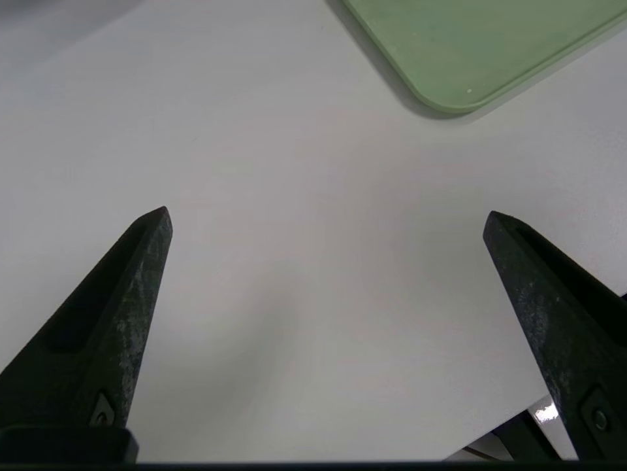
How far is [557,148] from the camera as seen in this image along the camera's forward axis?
277mm

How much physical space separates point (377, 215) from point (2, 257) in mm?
269

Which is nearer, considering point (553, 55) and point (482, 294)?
point (482, 294)

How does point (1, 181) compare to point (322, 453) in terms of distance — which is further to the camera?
point (1, 181)

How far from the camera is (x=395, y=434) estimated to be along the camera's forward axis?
9.78 inches

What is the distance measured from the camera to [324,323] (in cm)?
26.5

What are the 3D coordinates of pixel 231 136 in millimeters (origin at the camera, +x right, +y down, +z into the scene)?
(-58, -70, 297)

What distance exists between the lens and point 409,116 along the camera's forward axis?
11.39 inches

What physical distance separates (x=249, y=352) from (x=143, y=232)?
175mm

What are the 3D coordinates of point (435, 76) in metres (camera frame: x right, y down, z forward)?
(0.083, -0.108, 0.290)

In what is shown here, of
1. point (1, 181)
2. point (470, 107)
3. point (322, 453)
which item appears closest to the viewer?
point (322, 453)

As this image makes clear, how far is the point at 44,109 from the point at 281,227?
21.1 centimetres

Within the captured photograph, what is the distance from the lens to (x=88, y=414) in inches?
2.68

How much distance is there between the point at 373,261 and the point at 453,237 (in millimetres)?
53

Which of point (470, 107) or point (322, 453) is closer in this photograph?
point (322, 453)

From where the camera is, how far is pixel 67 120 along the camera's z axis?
0.311 meters

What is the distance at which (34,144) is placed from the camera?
1.015ft

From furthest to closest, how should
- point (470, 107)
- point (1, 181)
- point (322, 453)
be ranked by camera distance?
1. point (1, 181)
2. point (470, 107)
3. point (322, 453)

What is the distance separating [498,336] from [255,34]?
0.875 ft

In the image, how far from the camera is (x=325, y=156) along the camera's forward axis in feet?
0.946

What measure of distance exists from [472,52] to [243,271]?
8.47 inches

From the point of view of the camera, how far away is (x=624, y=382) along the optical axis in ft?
0.240

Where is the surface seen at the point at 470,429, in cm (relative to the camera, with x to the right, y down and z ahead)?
(9.1, 11.2, 24.6)
